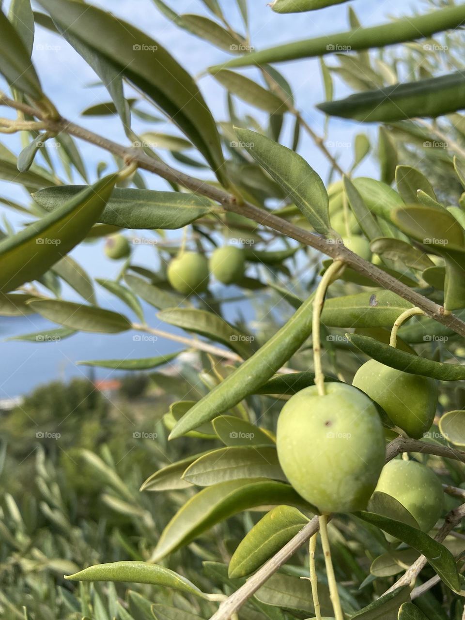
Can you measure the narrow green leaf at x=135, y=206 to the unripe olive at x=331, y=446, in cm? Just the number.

7.4

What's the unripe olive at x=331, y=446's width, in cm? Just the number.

2.0

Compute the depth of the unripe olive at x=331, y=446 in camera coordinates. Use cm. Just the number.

14.0

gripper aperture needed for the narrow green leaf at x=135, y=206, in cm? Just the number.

0.9

